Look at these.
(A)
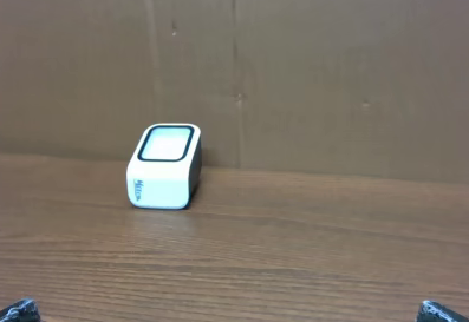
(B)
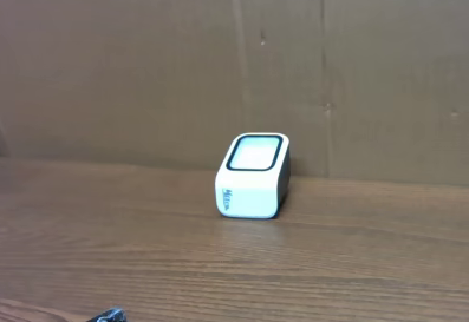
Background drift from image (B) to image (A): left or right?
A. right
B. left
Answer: B
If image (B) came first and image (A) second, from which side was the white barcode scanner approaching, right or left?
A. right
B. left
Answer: A
